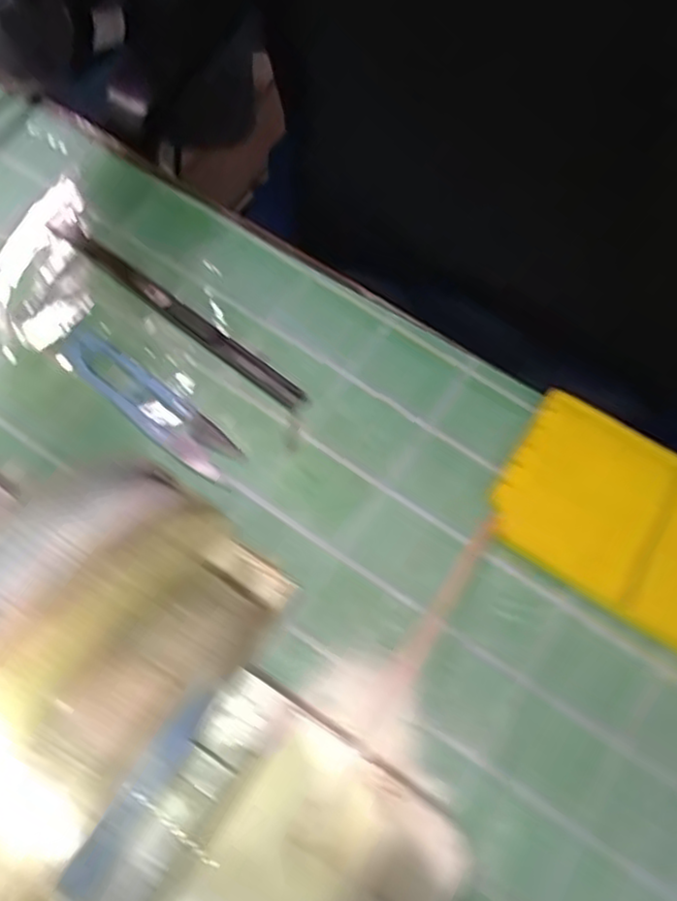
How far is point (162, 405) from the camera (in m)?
0.32
